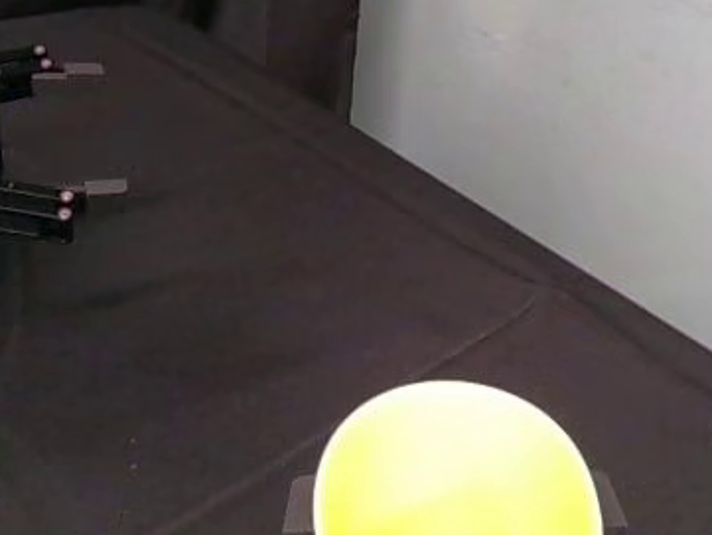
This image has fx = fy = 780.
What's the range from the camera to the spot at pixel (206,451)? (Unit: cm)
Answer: Around 37.1cm
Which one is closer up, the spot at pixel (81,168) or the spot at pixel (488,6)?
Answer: The spot at pixel (81,168)
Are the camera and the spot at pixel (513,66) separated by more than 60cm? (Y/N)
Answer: Y
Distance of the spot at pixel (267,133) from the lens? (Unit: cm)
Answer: Around 62.5cm
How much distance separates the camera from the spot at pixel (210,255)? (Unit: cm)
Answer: Around 49.2cm
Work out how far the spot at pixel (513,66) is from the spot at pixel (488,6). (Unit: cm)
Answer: Around 7.0cm
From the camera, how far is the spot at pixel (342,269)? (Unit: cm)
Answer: Around 49.1cm
